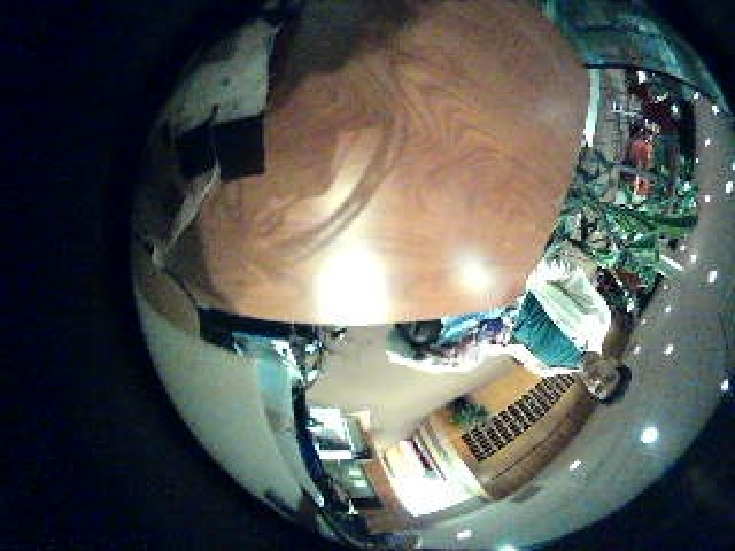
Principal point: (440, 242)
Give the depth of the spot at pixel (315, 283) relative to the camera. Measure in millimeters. 161
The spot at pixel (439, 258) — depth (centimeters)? 22.4
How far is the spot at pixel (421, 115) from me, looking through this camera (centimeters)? 14.3
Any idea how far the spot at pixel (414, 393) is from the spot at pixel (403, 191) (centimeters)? 292.7
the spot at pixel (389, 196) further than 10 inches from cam No.
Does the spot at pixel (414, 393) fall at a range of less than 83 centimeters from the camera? No.
